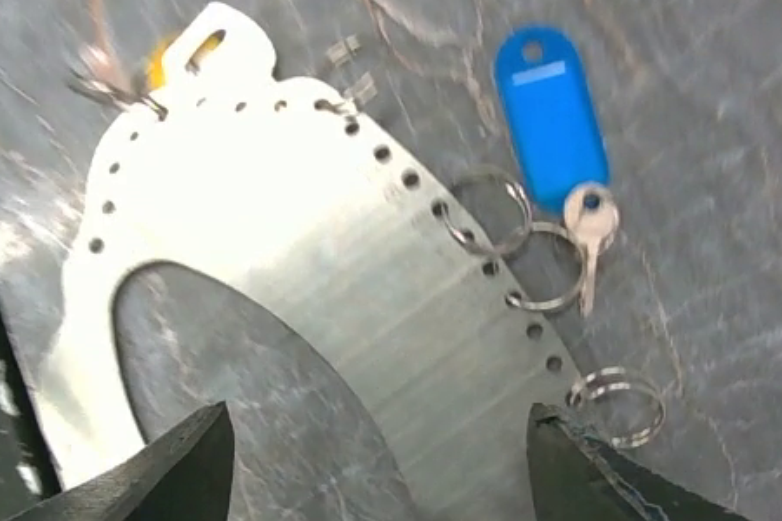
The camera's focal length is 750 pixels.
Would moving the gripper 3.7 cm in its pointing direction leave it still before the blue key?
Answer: Yes
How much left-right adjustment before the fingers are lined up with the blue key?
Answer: Looks like 3.9 cm to the right.
